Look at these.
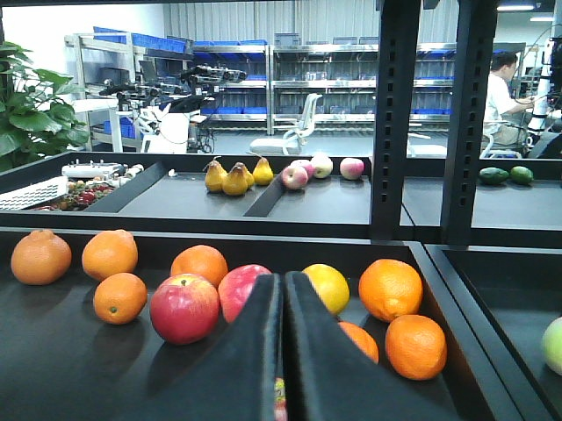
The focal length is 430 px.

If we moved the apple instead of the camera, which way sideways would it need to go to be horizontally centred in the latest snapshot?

right

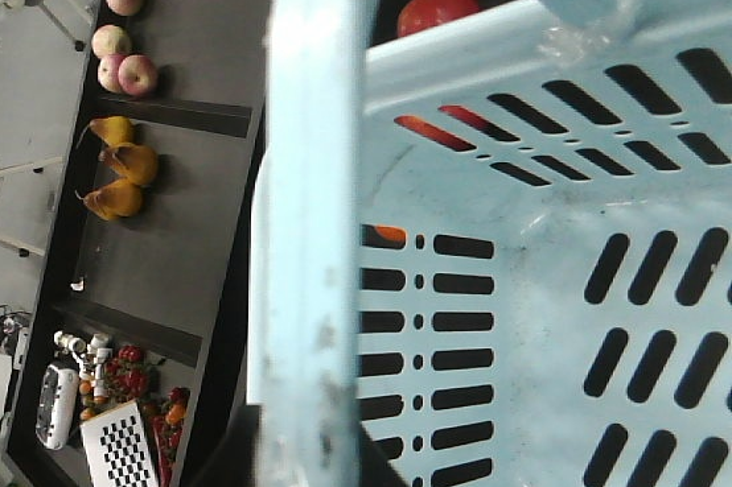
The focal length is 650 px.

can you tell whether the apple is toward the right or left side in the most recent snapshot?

left

